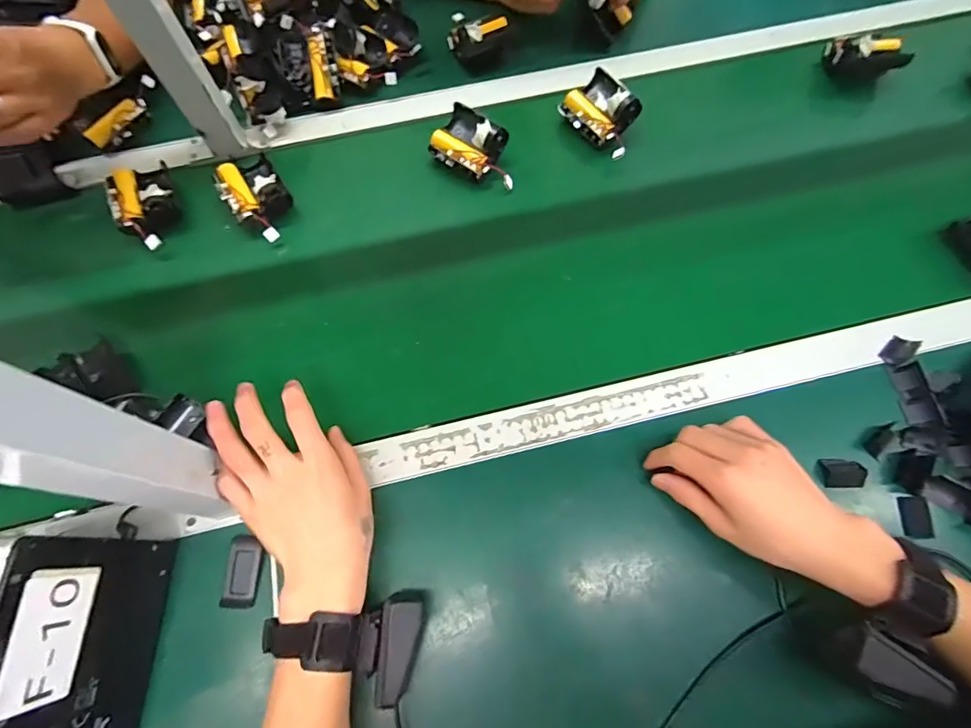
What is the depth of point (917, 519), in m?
0.40
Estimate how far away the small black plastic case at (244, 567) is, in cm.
39.6
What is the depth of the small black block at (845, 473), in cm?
41.4
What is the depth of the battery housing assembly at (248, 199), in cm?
54.0
